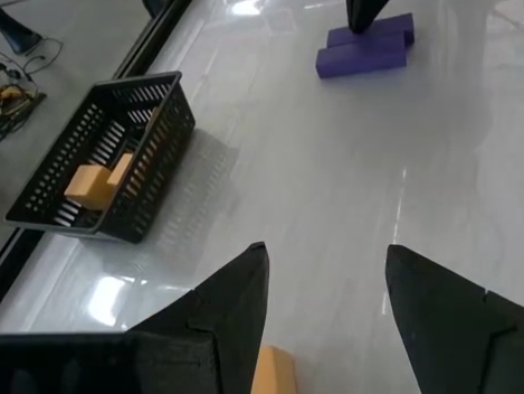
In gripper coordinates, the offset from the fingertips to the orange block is 21 mm left, 89 mm down and 43 mm forward.
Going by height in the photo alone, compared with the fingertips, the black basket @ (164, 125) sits higher.
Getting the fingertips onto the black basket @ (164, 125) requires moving 120 mm left, 7 mm up and 206 mm forward.
